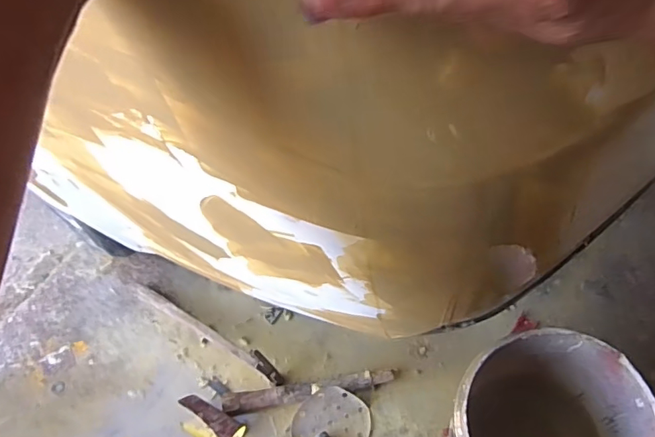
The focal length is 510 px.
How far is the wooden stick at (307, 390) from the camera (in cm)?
93.4
